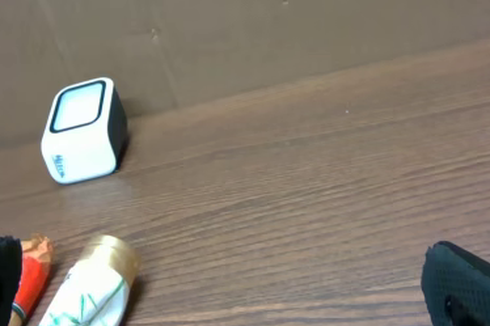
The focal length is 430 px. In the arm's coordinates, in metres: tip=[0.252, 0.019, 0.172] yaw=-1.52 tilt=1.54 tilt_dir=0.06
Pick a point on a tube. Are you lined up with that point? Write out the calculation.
Tube: at (89, 297)
Where the gripper would land if it went straight down: below the image
Error right in the image: about -0.137 m
Error up in the image: about 0.133 m
Image right, in the arm's axes = (cos(yaw), sin(yaw)) = (cos(-1.52), sin(-1.52)) = (0.051, -0.999)
Image up, in the arm's axes = (-sin(yaw), cos(yaw)) = (0.999, 0.051)
Move = error right * image right + error up * image up = -0.137 * (0.051, -0.999) + 0.133 * (0.999, 0.051) = (0.126, 0.144) m
Goal = tip + move = (0.252, 0.019) + (0.126, 0.144) = (0.378, 0.163) m
Length of the move = sqrt(0.126^2 + 0.144^2) = 0.191 m
Lined up (within 0.02 m)? 0.191 >= 0.02, so no
